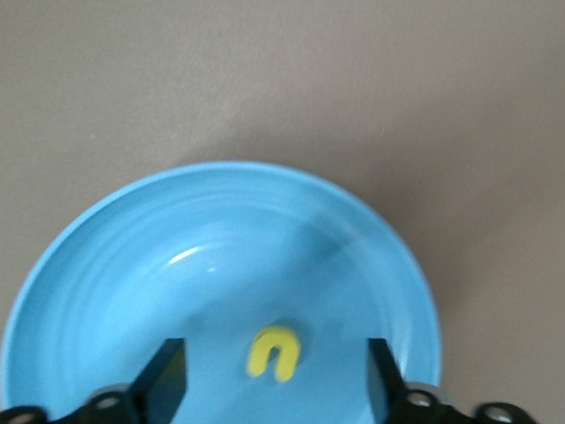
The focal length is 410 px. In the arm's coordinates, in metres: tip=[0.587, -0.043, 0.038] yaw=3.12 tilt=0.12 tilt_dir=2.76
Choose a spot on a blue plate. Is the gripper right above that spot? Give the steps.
Blue plate: pixel (99, 259)
Spot straight below the gripper: (272, 313)
Offset right in the image: about -0.079 m
Offset up in the image: about 0.033 m
Image right, in the arm's axes = (cos(yaw), sin(yaw)) = (cos(3.12), sin(3.12)) = (-1.000, 0.022)
Image up, in the arm's axes = (-sin(yaw), cos(yaw)) = (-0.022, -1.000)
Move = offset right * image right + offset up * image up = -0.079 * (-1.000, 0.022) + 0.033 * (-0.022, -1.000) = (0.078, -0.035) m
Goal = tip + move = (0.587, -0.043) + (0.078, -0.035) = (0.665, -0.078) m
Length of the move = sqrt(0.078^2 + (-0.035)^2) = 0.085 m
Lined up (within 0.02 m)? 0.085 >= 0.02, so no
